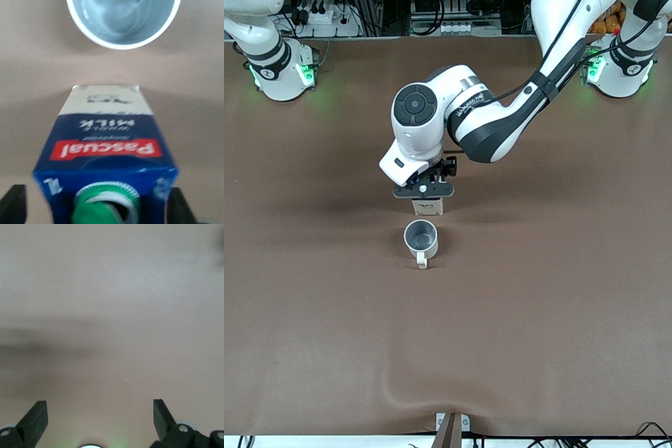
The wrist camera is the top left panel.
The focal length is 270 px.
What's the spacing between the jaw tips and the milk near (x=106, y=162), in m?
0.046
